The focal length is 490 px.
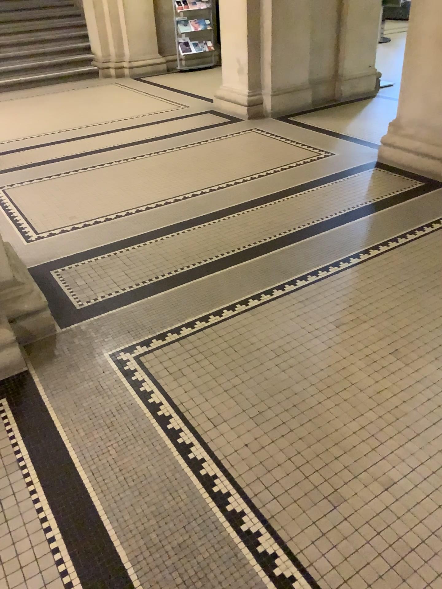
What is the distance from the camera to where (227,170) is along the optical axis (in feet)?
13.8

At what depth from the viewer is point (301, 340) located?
2223 millimetres

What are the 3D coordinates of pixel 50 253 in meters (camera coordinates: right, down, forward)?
(-1.07, -0.22, 3.08)

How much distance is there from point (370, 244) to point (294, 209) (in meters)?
0.70

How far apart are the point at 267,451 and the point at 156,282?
1.27m

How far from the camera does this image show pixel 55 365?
2154 millimetres

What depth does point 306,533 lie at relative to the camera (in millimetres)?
1453

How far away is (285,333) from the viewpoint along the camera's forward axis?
89.4 inches

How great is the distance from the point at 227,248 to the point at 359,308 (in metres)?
0.94

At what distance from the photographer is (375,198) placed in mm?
3557

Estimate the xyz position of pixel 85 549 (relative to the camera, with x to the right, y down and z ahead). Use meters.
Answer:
(-0.40, 0.77, 1.44)

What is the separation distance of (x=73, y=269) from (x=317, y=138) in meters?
3.11

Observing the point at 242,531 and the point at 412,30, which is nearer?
the point at 242,531

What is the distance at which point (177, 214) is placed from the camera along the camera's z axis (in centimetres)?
350

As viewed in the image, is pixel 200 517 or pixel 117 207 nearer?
pixel 200 517

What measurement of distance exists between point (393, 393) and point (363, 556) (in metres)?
0.68

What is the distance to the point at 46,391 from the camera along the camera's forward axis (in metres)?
2.02

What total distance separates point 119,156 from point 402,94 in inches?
101

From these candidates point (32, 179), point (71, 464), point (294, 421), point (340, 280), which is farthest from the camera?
point (32, 179)

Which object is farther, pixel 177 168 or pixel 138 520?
pixel 177 168

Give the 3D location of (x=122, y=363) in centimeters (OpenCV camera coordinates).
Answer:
(-43, 33, 214)

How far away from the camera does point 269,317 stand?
2385 mm

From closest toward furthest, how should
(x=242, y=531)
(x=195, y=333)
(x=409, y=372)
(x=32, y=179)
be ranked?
(x=242, y=531) < (x=409, y=372) < (x=195, y=333) < (x=32, y=179)
